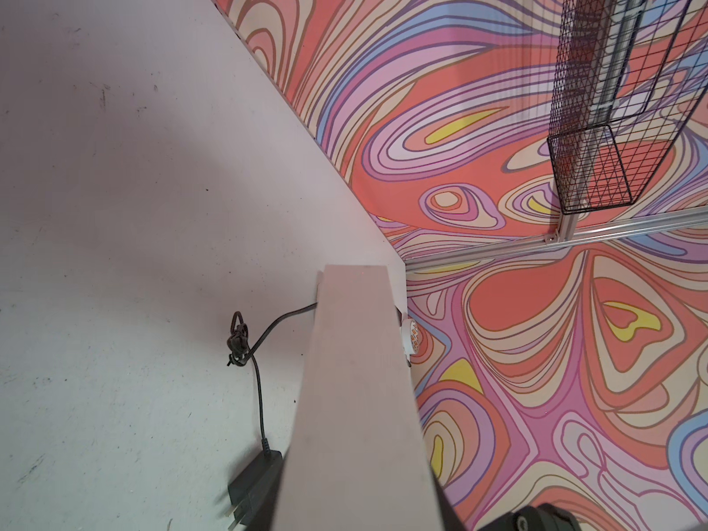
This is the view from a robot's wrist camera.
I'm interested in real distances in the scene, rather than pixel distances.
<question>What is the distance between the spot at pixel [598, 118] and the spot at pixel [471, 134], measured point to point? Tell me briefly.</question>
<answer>~0.191 metres</answer>
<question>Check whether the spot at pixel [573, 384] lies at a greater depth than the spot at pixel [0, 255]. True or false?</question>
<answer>true</answer>
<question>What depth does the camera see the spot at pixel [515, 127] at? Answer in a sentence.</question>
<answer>The depth is 0.558 metres.</answer>
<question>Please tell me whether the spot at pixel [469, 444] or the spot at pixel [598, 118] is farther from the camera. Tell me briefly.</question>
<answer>The spot at pixel [469, 444], by depth.</answer>
